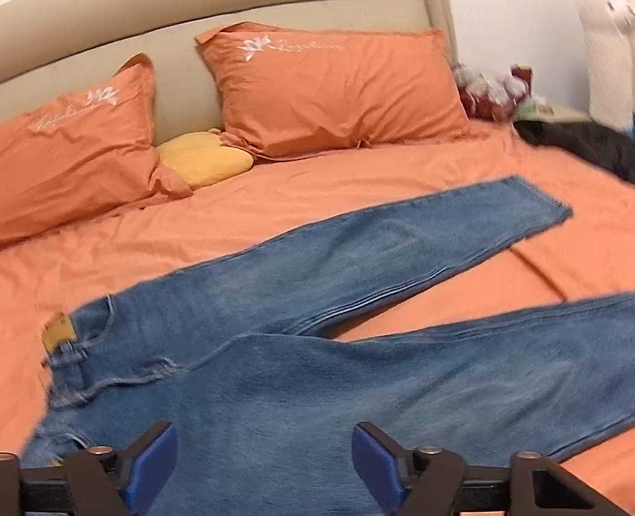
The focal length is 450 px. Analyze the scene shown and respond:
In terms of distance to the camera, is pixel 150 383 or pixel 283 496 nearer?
pixel 283 496

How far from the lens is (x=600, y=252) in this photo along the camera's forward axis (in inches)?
26.09

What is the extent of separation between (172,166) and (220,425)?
28.98 inches

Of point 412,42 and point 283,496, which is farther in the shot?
point 412,42

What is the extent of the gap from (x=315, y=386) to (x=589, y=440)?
30.1 cm

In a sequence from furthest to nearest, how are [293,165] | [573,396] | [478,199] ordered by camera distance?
[293,165] → [478,199] → [573,396]

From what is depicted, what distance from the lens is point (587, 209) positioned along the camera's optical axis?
2.548ft

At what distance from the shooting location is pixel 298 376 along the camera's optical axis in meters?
0.47

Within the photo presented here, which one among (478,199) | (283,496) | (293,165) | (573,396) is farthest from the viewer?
(293,165)

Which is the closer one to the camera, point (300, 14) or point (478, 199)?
point (478, 199)

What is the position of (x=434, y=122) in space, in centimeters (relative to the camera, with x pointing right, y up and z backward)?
(30.6, 35.6, -111.5)

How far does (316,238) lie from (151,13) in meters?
0.85

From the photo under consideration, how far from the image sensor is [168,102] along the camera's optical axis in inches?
43.43

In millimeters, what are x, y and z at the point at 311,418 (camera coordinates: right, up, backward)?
(-4, -159, -430)

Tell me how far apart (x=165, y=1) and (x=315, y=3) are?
1.410 ft

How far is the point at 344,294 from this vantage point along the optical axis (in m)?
0.59

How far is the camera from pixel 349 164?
3.235 feet

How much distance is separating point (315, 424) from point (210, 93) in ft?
3.18

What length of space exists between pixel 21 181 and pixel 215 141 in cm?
46.7

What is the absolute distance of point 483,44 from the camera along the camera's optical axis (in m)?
1.46

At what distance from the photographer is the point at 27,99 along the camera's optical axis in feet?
3.30

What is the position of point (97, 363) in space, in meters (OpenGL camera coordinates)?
(-0.272, -0.126, -0.502)

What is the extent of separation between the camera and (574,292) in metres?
0.58
